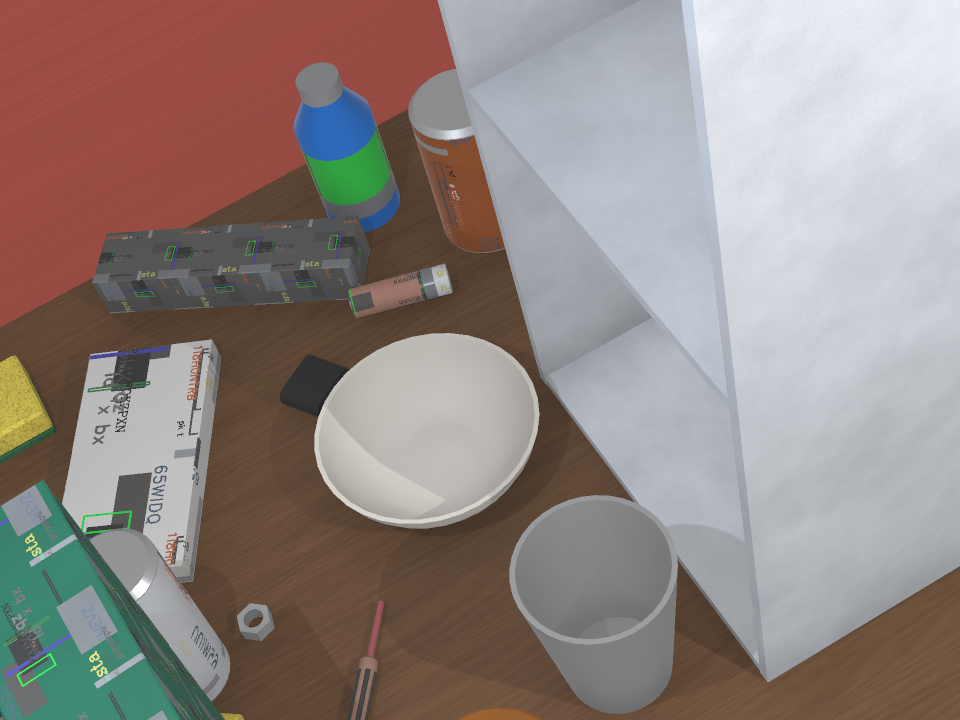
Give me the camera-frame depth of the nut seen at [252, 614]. About 97.3 centimeters.
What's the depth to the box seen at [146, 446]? Approximately 104.6 centimeters.
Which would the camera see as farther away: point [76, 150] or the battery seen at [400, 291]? That's point [76, 150].
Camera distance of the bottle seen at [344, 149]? About 109.0 centimeters from the camera.
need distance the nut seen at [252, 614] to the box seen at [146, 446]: Around 14.7 centimeters.
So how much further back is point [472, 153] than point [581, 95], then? Depth difference is 22.2 centimeters.
